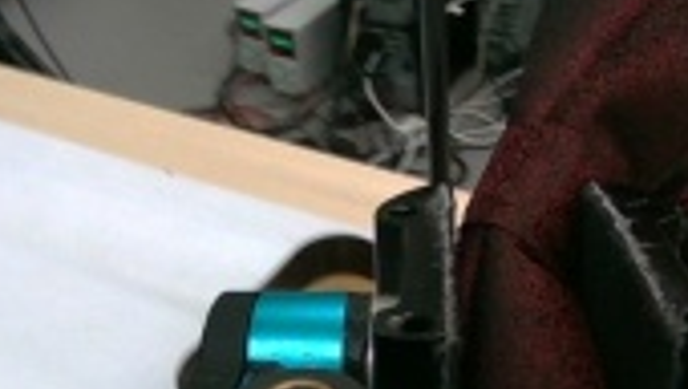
Compared with the point at column 200, row 314, is the point at column 135, row 6 closer to the camera?
no
From the point at column 135, row 123, how far is the point at column 673, row 99 (millimetres)? A rough figure will do.
450 mm
Hey, which is nearer the camera, the point at column 87, row 6 or the point at column 390, row 54?
the point at column 390, row 54
Of the point at column 673, row 99 and the point at column 135, row 123, which has the smaller depth?
the point at column 673, row 99
